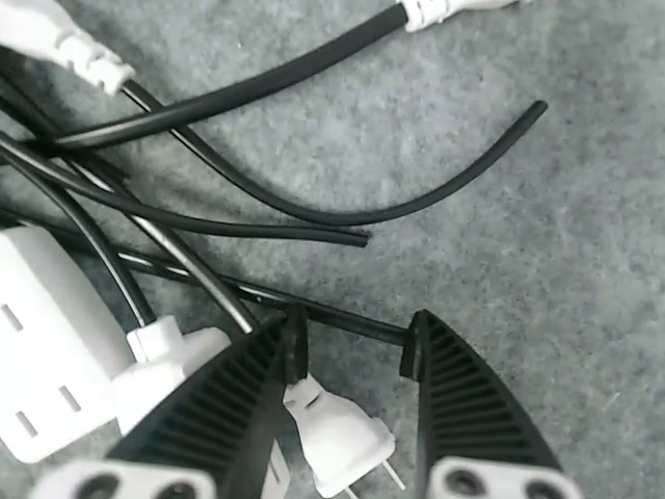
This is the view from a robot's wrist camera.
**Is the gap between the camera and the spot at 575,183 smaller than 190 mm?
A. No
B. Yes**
B.

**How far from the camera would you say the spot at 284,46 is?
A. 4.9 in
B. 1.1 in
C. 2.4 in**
A.

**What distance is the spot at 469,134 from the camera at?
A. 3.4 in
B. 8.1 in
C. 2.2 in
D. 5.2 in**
D.

